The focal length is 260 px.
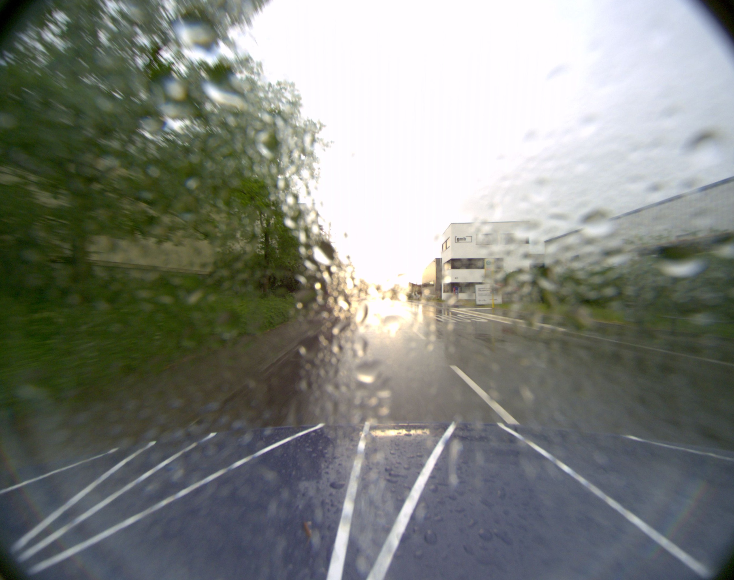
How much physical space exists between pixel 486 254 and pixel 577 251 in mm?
19241

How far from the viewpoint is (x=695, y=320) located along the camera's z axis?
841 cm

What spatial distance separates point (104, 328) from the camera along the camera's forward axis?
15.1 feet

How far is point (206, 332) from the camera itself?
6562 mm

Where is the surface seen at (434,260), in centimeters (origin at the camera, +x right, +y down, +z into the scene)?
(1389, -673, 5422)

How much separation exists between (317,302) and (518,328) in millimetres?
15423

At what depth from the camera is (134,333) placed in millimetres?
4954

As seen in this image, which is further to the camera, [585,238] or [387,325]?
[585,238]

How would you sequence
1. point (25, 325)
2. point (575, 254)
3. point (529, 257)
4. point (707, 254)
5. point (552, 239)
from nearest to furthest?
point (25, 325) → point (707, 254) → point (575, 254) → point (552, 239) → point (529, 257)

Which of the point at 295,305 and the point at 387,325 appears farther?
the point at 295,305

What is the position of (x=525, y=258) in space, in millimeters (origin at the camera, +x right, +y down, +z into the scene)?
(23455, -5083, 38588)

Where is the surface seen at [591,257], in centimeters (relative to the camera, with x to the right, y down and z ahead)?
(1614, -258, 1862)

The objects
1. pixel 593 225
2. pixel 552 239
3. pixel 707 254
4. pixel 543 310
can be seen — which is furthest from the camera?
pixel 552 239

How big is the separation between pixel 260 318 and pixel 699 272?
1544 cm

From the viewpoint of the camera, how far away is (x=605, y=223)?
57.1ft

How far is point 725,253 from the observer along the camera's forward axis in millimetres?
6619

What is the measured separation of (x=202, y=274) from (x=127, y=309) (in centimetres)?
933

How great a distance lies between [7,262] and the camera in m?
6.19

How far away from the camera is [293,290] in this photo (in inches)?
792

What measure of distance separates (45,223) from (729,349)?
14.5 m

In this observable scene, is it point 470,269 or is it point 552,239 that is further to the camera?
point 470,269

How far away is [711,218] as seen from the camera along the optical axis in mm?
11471

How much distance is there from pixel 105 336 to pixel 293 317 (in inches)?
355
